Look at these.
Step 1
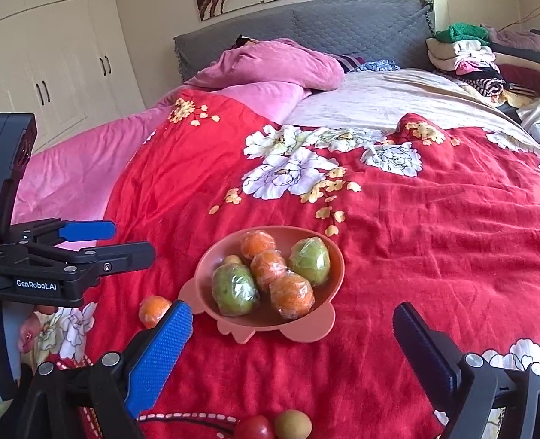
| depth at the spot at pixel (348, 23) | 148 centimeters |
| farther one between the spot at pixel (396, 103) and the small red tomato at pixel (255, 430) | the spot at pixel (396, 103) |
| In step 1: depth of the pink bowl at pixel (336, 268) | 24 centimeters |
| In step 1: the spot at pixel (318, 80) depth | 94 centimeters |
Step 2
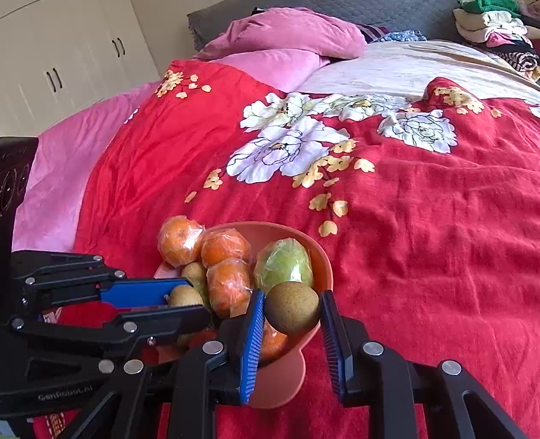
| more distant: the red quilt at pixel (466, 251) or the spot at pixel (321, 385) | the red quilt at pixel (466, 251) |
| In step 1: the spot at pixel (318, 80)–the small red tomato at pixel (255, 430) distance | 109 centimeters |
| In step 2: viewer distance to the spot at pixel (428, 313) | 13 centimeters |
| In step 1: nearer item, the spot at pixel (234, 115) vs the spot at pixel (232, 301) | the spot at pixel (232, 301) |
